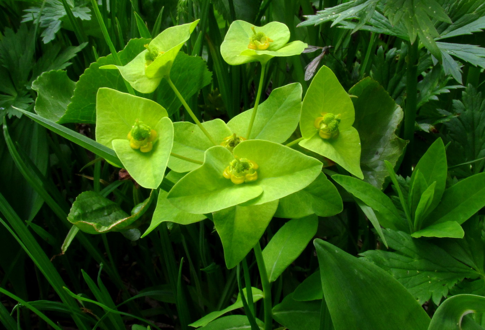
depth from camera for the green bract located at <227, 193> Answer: around 11.4 centimetres
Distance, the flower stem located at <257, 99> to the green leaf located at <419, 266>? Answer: around 7.0 centimetres
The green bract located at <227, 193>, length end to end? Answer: around 3.8 centimetres
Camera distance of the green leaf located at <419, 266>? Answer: around 13.8 centimetres
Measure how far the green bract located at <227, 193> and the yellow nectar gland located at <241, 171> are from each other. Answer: around 0.7 centimetres
